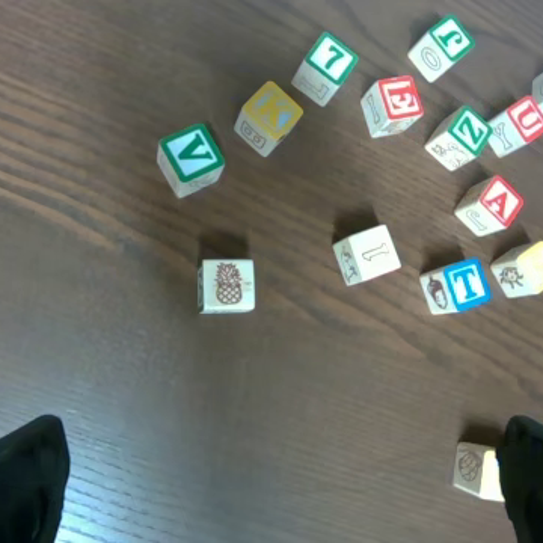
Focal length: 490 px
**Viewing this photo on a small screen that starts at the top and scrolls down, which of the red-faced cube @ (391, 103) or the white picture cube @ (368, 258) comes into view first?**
the red-faced cube

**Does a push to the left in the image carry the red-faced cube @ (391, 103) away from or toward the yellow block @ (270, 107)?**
toward

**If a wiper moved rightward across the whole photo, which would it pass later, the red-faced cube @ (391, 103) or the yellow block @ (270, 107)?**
the red-faced cube

